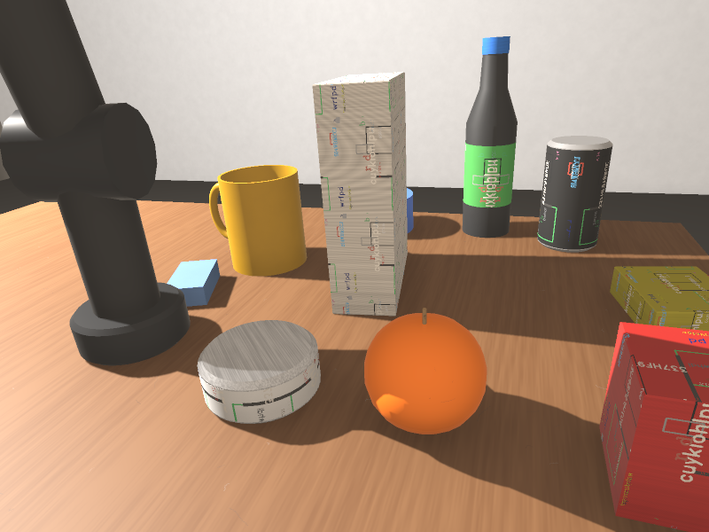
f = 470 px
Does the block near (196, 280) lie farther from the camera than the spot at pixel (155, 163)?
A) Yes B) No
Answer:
A
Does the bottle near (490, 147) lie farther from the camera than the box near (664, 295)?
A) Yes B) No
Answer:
A
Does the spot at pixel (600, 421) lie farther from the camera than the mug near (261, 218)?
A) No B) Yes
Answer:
A
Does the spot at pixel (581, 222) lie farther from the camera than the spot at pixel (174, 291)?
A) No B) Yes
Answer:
B
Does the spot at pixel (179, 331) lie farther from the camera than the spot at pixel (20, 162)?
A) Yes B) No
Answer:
A
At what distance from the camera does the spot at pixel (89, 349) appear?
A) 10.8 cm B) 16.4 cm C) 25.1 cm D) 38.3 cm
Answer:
D
